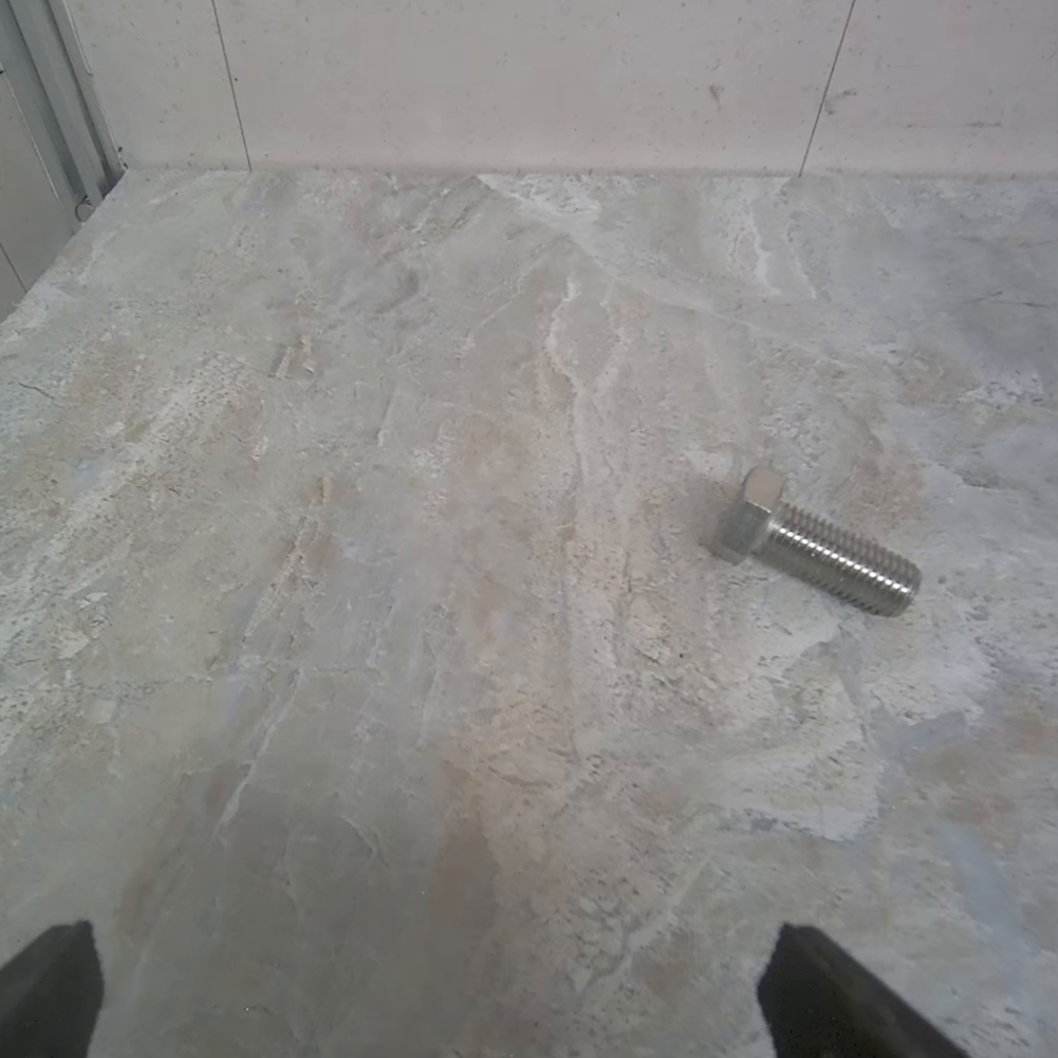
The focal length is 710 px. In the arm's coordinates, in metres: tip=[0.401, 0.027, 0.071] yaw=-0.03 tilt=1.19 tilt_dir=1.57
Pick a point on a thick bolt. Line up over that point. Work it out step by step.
Thick bolt: pixel (777, 533)
Where the gripper would land: (448, 1047)
Gap right in the picture ~ 0.093 m
Gap up in the picture ~ 0.107 m
Picture right, in the arm's axes = (cos(yaw), sin(yaw)) = (cos(-0.03), sin(-0.03)) = (1.000, -0.030)
Picture up, in the arm's axes = (-sin(yaw), cos(yaw)) = (0.030, 1.000)
Move = gap right * picture right + gap up * picture up = 0.093 * (1.000, -0.030) + 0.107 * (0.030, 1.000) = (0.096, 0.104) m
Goal = tip + move = (0.401, 0.027) + (0.096, 0.104) = (0.497, 0.131) m
Distance to move = sqrt(0.096**2 + 0.104**2) = 0.142 m
Already lined up (within 0.02 m)? 0.142 >= 0.02, so no
